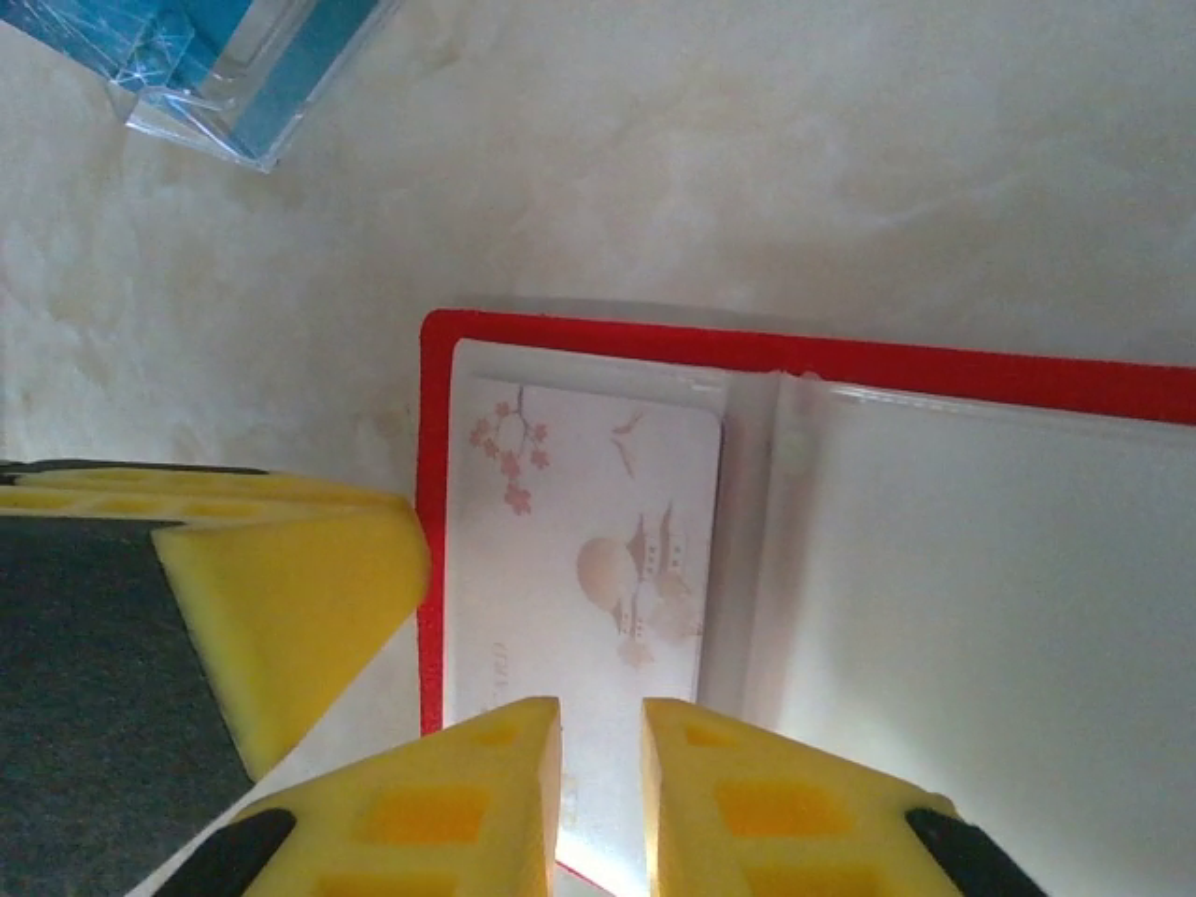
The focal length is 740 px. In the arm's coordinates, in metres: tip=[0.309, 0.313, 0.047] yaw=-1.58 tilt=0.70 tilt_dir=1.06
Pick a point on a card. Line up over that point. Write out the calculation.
Card: pixel (580, 490)
Spot straight below the gripper: (708, 661)
Error right in the image ≈ -0.026 m
Error up in the image ≈ 0.025 m
Image right, in the arm's axes = (cos(yaw), sin(yaw)) = (cos(-1.58), sin(-1.58)) = (-0.009, -1.000)
Image up, in the arm's axes = (-sin(yaw), cos(yaw)) = (1.000, -0.009)
Move = error right × image right + error up × image up = -0.026 × (-0.009, -1.000) + 0.025 × (1.000, -0.009) = (0.025, 0.026) m
Target = tip + move = (0.309, 0.313) + (0.025, 0.026) = (0.334, 0.339) m
Distance to move = √(0.025² + 0.026²) = 0.036 m
Already lined up (within 0.02 m)? 0.036 ≥ 0.02, so no
